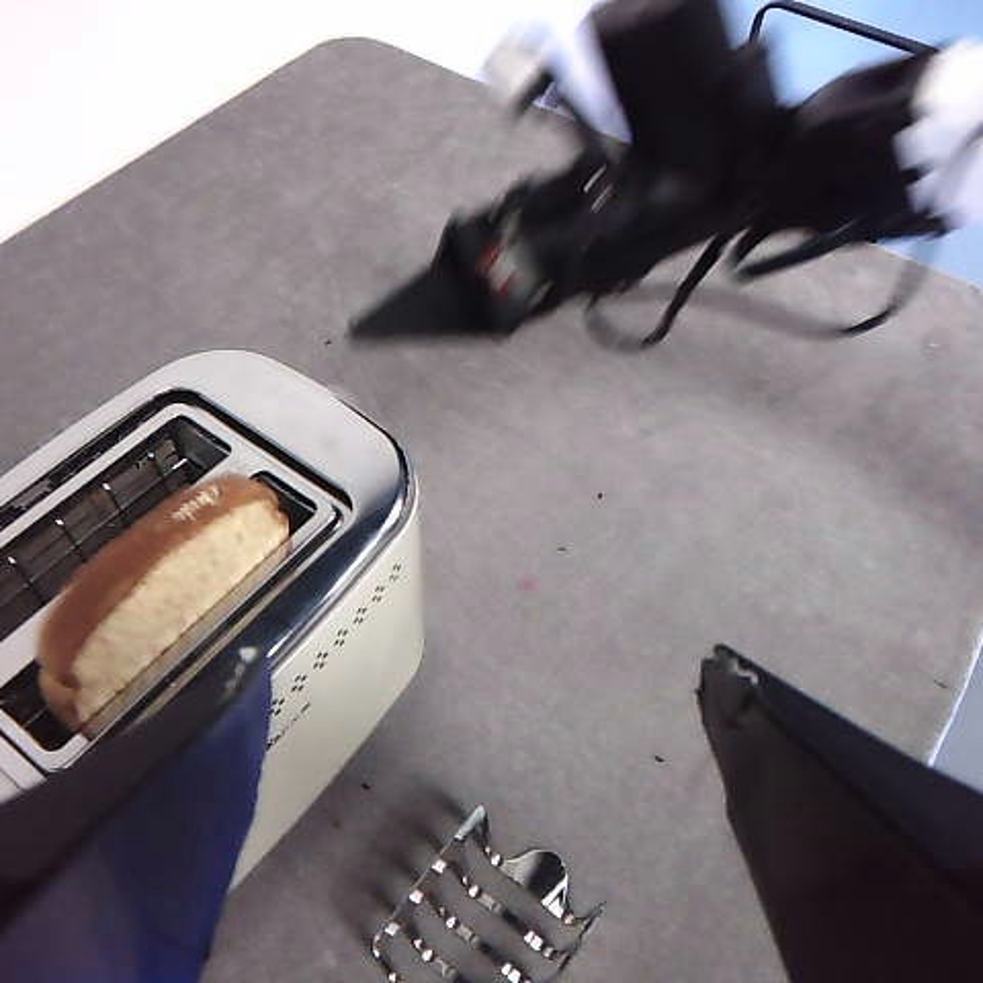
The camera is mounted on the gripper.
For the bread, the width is 1.8 inches.
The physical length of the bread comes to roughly 4.4 inches.
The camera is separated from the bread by 13.6 inches.
